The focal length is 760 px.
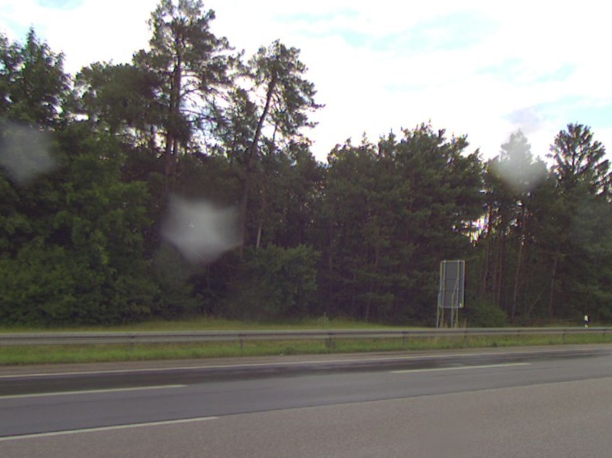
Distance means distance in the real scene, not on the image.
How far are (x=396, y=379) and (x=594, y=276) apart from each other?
50832 mm

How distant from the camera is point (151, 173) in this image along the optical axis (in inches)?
1443

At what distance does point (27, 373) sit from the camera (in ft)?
53.3

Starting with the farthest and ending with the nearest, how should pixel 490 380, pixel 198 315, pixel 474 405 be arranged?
pixel 198 315 → pixel 490 380 → pixel 474 405

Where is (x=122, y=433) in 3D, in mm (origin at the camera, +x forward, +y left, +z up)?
(8648, 2135, -2283)

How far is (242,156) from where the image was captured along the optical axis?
49172 millimetres

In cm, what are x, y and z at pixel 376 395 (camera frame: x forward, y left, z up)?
(1291, -121, -274)

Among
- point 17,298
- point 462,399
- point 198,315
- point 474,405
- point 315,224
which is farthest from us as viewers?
point 315,224

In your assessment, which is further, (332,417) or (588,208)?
(588,208)

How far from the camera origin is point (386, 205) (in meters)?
45.0

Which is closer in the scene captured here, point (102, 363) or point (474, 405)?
point (474, 405)

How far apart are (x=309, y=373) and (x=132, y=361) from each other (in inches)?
221

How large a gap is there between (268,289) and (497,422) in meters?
30.4

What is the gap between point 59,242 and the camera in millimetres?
33932

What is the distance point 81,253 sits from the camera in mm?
32519

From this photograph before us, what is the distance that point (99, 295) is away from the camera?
32.2m

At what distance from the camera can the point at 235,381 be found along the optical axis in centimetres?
1530

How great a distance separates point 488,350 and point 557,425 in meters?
18.1

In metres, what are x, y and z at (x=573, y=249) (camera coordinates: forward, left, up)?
(61.32, -21.14, -1.60)

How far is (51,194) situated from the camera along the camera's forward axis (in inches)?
1271

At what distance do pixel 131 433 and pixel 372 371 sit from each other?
9.97 metres

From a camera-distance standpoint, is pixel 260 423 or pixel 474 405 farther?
pixel 474 405

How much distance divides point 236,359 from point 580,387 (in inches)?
381
